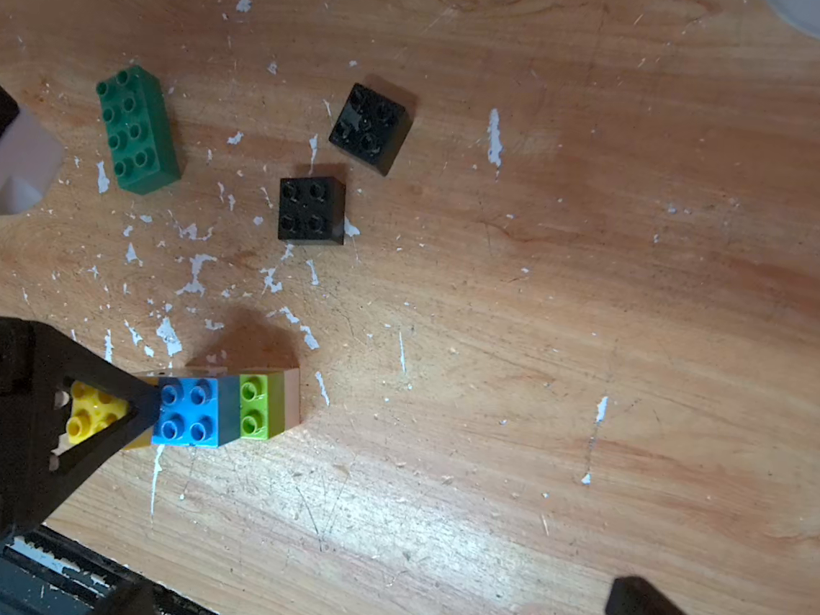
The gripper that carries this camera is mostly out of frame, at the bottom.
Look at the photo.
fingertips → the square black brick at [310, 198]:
20.4 centimeters
